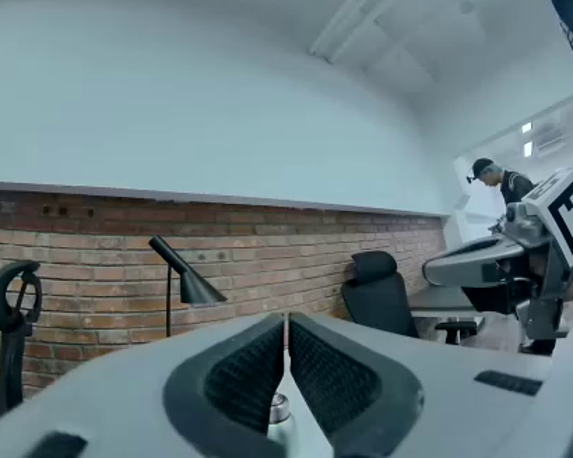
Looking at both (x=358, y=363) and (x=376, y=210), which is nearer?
(x=358, y=363)

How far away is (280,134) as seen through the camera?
3.339ft

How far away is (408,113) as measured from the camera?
2.185 meters

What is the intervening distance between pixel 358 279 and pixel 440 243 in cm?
169.7

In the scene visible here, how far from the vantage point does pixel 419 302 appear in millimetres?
1327

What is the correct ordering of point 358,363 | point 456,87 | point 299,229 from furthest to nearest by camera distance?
point 456,87 → point 299,229 → point 358,363

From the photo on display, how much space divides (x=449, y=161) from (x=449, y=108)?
71.0 centimetres

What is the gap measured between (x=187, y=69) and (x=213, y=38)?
0.356 meters

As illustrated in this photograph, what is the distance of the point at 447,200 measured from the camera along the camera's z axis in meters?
2.189

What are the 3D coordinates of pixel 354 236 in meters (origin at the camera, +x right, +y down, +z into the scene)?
(0.440, 0.053, 1.341)

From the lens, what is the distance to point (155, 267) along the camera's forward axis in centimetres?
73.7

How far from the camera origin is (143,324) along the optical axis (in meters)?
0.667

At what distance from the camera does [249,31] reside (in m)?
1.090

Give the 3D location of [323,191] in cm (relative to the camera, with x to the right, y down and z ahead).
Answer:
(19.5, -19.4, 108.4)

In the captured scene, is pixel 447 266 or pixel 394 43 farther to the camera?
pixel 394 43

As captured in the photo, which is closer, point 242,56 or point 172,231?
point 172,231

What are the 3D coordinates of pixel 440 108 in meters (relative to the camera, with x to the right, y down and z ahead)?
(2.012, -1.536, 2.118)

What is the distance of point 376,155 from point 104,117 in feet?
5.400

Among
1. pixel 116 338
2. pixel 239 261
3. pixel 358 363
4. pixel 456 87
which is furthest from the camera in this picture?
pixel 456 87

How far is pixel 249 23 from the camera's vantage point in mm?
1115

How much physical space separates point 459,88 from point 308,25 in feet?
6.825

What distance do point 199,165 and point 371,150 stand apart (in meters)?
1.233

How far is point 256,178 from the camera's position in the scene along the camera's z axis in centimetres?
89.1
